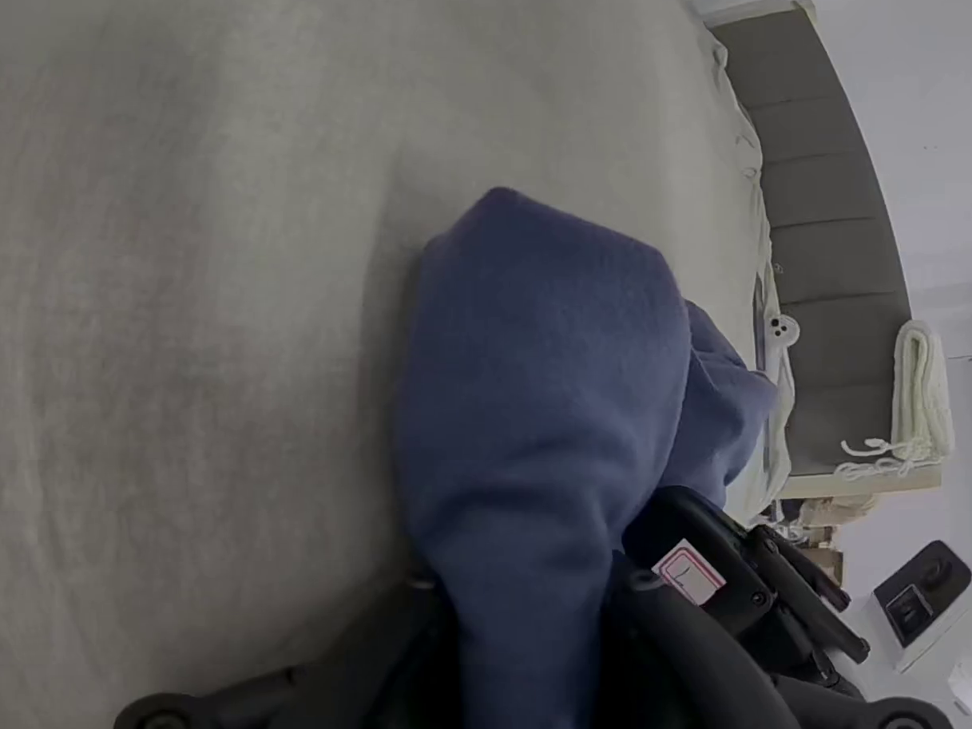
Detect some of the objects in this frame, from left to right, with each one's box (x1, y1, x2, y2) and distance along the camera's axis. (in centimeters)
1. gray upholstered headboard: [712, 9, 910, 475], 72.5 cm
2. white rolled towel: [835, 320, 954, 479], 57.5 cm

